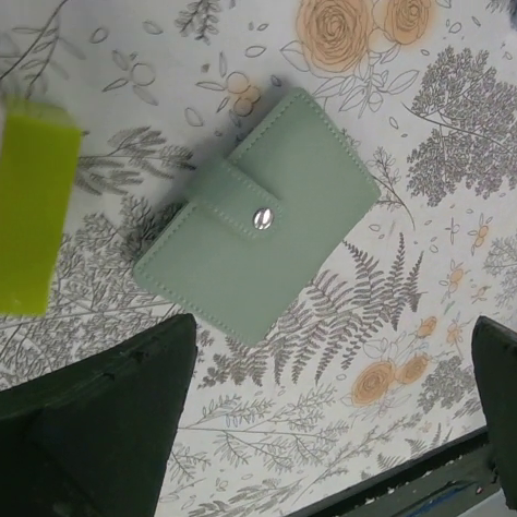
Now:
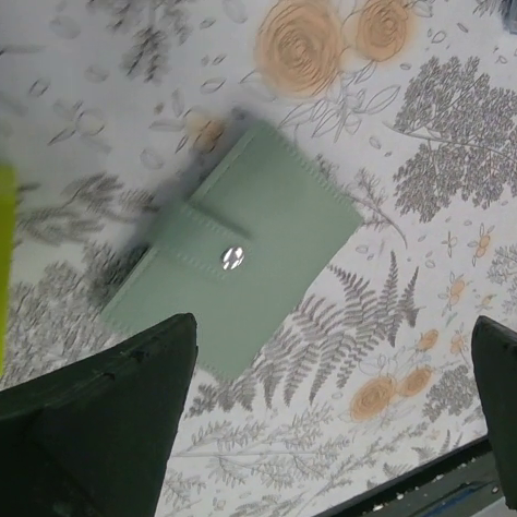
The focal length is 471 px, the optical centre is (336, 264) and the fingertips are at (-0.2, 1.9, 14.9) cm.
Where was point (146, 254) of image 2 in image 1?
[181, 211]
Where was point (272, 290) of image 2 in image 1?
[294, 259]
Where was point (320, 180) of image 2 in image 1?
[347, 150]
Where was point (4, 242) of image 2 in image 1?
[68, 175]
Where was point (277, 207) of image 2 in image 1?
[307, 173]
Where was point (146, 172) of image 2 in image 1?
[188, 129]
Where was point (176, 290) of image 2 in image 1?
[208, 250]
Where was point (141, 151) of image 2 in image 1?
[185, 107]
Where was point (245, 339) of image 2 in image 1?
[264, 308]
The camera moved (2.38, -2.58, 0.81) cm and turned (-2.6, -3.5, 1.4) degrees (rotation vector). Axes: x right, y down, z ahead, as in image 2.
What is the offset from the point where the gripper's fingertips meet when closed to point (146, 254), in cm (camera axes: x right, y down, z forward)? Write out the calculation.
Match in image 1: (181, 211)
Lens distortion: small
With the camera's turn undone = (181, 211) rotated by (2.6, 3.5, -1.4) degrees = (210, 194)
Shift in x = 210 - 146 = 64 px
Pixels from centre = 210 - 336 = -126 px
Depth = (focal length × move right - pixels from centre × move ahead) / shift = (471 × 2.38 - (-126) × 0.81) / 64 = (1120.98 - (-102.06)) / 64 = 1223.04 / 64 = 19.1 cm
Right of the camera = (x - centre x) × depth / focal length = (146 - 336) × 19.1 / 471 = -7.7 cm
Down from the camera = (y - centre y) × depth / focal length = (254 - 264) × 19.1 / 471 = -0.4 cm
From the fingertips = (right, down, depth) - fingertips = (-7.7, -0.4, 19.1) - (-0.2, 1.9, 14.9) = (-7.5, -2.3, 4.2) cm
Would closing now pinch that exact spot? no
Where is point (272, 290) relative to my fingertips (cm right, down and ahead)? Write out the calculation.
Match in image 1: (294, 259)
Lens distortion: small
With the camera's turn undone = (294, 259) rotated by (2.6, 3.5, -1.4) degrees = (322, 238)
Shift in y = 238 - 290 = -52 px
Pixels from centre = 238 - 264 = -26 px
Depth = (focal length × move down - pixels from centre × move ahead) / shift = (471 × (-2.58) - (-26) × 0.81) / (-52) = (-1215.18 - (-21.06)) / (-52) = -1194.12 / (-52) = 23.0 cm
Right of the camera = (x - centre x) × depth / focal length = (272 - 336) × 23.0 / 471 = -3.1 cm
Down from the camera = (y - centre y) × depth / focal length = (290 - 264) × 23.0 / 471 = 1.3 cm
From the fingertips = (right, down, depth) - fingertips = (-3.1, 1.3, 23.0) - (-0.2, 1.9, 14.9) = (-2.9, -0.6, 8.1) cm
Would closing now pinch that exact spot? no
